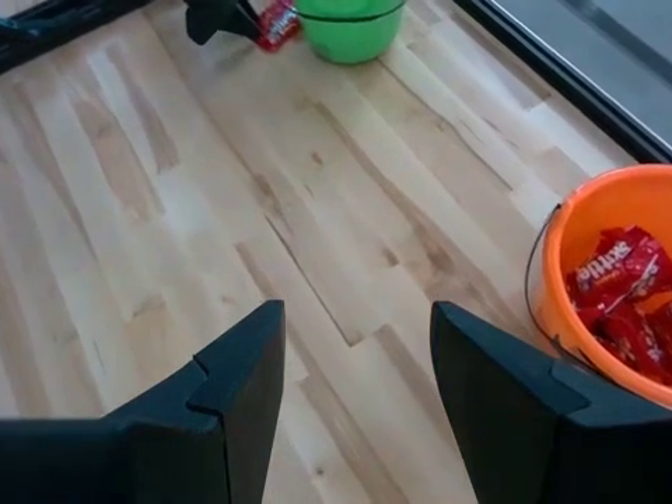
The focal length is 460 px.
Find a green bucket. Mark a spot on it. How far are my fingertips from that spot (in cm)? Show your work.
Where the fingertips would meet: pixel (371, 327), depth ≈ 10.9 cm
Green bucket: pixel (352, 27), depth ≈ 48.8 cm
Forward = object depth - fingertip depth = 48.8 - 10.9 = 37.9 cm
Right of the fingertips ≈ 1.6 cm
Down from the fingertips ≈ -25.7 cm
Total distance = sqrt(forward^2 + right^2 + down^2) = sqrt(37.9^2 + 1.6^2 + (-25.7)^2) = 45.8 cm
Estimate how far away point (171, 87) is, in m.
0.58
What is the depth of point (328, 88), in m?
0.55
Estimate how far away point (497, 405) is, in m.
0.08
